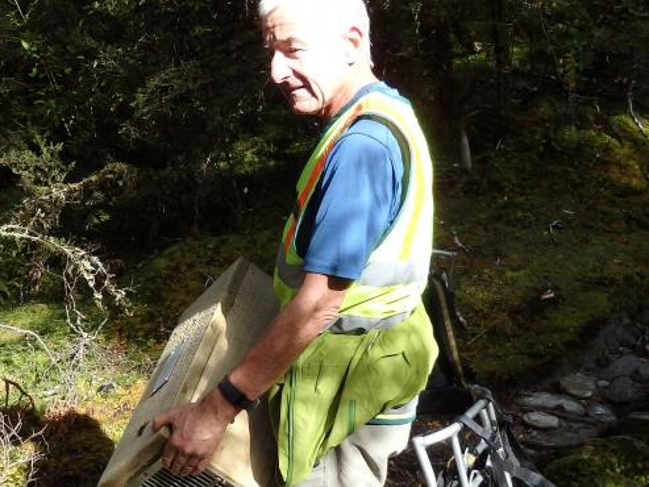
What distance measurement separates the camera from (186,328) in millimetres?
3283

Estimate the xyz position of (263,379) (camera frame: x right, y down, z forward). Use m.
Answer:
(-0.20, 0.45, 2.56)

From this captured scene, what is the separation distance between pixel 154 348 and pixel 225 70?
2.25 m

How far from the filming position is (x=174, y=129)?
652 centimetres

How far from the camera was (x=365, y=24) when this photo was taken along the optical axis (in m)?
2.76

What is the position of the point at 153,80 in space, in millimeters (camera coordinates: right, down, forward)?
(-1290, -1218, 6074)

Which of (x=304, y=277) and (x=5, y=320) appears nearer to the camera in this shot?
(x=304, y=277)

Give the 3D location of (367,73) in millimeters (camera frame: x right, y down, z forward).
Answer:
(152, -592, 2807)

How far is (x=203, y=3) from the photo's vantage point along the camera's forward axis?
21.0 ft

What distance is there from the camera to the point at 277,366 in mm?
2561

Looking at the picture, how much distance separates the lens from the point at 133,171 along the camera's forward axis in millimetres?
6533

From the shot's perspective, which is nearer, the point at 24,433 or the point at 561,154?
the point at 24,433

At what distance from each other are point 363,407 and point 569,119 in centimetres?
681

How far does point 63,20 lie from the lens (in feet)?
23.7

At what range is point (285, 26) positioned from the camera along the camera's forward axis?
2641mm

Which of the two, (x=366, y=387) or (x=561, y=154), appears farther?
(x=561, y=154)

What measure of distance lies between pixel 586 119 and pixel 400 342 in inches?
277

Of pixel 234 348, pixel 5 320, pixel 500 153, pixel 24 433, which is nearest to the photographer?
pixel 234 348

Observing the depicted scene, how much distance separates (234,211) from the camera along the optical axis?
724 centimetres

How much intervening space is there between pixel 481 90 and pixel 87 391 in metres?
5.41

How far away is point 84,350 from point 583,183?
17.4 feet

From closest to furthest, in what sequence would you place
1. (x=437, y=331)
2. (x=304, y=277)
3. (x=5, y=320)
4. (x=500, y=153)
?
(x=304, y=277), (x=437, y=331), (x=5, y=320), (x=500, y=153)

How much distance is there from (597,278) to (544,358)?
1173mm
